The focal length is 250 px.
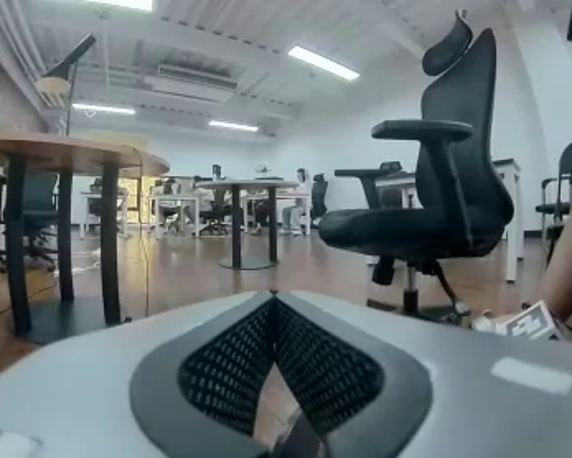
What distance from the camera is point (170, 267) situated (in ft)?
6.933

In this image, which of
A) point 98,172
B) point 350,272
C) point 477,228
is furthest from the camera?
point 350,272

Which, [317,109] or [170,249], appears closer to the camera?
[170,249]

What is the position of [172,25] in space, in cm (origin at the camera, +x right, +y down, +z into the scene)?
(-151.9, -259.1, 237.9)

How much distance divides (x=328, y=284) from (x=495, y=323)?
1.453 m

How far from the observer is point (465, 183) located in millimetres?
587

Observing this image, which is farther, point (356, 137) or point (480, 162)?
point (356, 137)

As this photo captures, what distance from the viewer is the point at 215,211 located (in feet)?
14.916

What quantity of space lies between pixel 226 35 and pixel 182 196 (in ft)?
8.879

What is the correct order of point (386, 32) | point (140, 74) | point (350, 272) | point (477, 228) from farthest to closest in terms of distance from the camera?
1. point (140, 74)
2. point (386, 32)
3. point (350, 272)
4. point (477, 228)

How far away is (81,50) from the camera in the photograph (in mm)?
665

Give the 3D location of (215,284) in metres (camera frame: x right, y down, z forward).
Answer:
(-0.487, 0.393, 1.723)

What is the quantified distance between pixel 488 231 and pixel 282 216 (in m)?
3.743

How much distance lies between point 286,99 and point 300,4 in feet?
8.201

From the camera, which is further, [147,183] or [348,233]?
[147,183]

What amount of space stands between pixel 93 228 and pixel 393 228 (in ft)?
17.532

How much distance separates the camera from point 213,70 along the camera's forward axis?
141.77 inches

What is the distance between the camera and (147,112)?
424.7 centimetres

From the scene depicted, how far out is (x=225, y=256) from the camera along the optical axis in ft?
8.826

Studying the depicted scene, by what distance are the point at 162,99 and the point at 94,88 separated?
1.318 m

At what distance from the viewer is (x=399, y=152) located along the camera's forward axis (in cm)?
354.0

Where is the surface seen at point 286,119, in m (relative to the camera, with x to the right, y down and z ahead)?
(0.004, -2.339, 4.970)

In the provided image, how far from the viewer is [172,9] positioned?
84.87 inches
